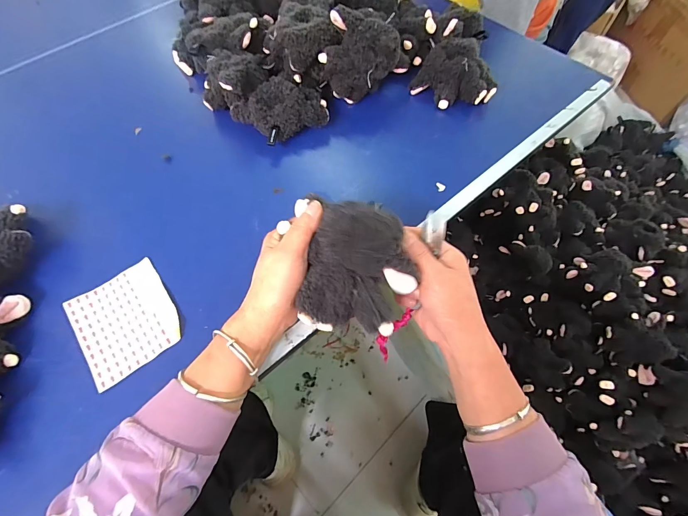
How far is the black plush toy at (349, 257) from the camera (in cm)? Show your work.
Endpoints: (366, 202), (366, 331)
Actual size ≈ 12.5 cm
Size in the image = 331 - 202 = 129 px
Focal length ≈ 330 px
Distance = focal length · actual size / size in the image = 330 · 12.5 / 129 = 32.0 cm
